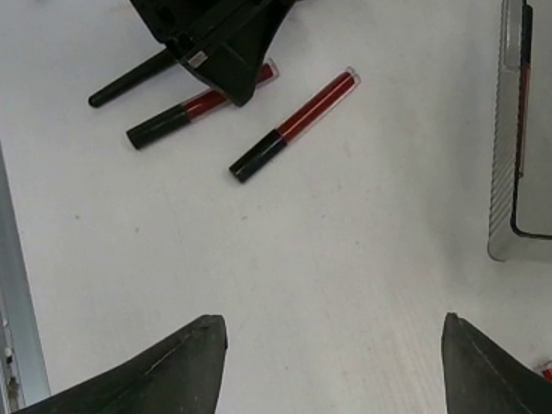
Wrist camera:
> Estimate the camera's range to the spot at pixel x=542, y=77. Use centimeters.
38.8
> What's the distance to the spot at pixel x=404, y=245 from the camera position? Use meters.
0.358
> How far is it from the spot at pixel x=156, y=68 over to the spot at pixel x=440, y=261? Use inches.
8.8
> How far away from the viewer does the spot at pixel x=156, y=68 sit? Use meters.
0.407
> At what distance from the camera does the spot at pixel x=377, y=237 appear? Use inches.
14.2
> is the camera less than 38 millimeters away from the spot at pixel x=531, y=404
nope
